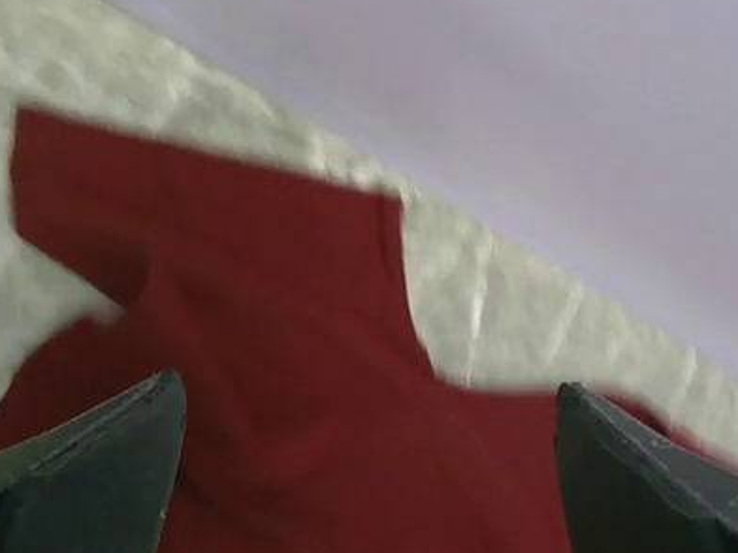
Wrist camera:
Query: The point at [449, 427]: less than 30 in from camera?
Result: yes
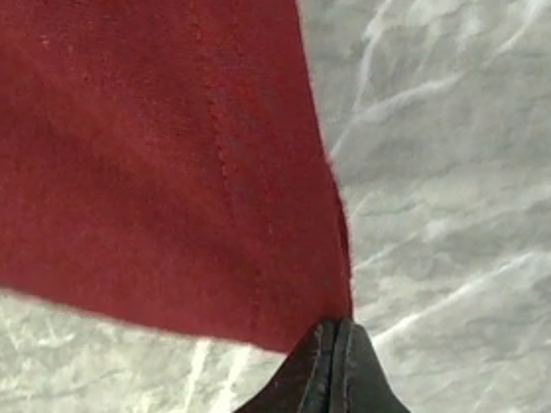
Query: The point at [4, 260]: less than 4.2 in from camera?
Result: no
